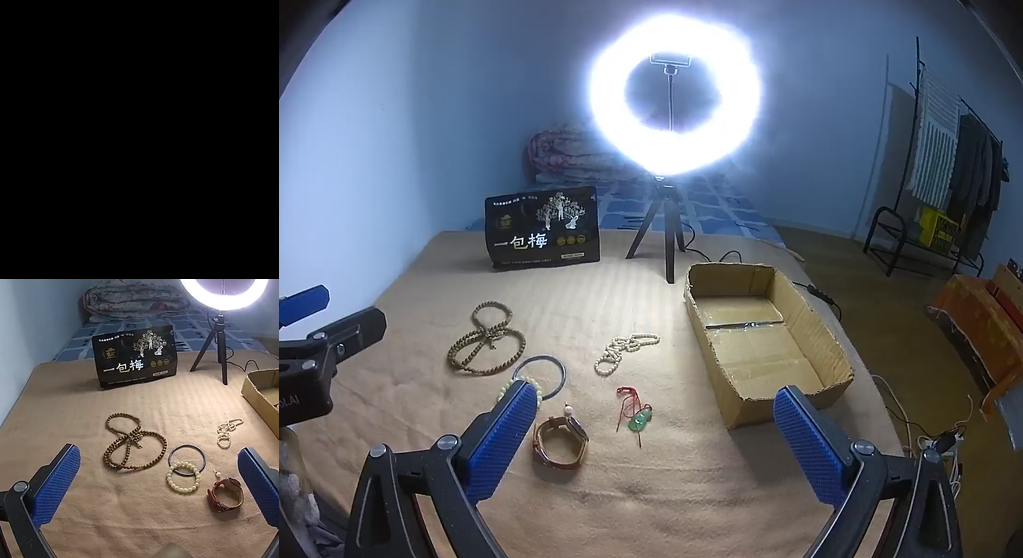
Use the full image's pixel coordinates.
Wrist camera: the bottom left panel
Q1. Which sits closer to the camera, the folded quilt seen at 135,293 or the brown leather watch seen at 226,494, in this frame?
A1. the brown leather watch

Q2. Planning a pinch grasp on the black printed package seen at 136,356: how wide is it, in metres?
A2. approximately 0.153 metres

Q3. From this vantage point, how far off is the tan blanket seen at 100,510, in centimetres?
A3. approximately 26.3 centimetres

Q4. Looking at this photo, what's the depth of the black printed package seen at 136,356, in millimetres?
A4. approximately 530 millimetres

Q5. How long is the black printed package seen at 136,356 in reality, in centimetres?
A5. approximately 23.7 centimetres

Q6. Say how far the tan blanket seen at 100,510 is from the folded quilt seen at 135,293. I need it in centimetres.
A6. approximately 118.8 centimetres

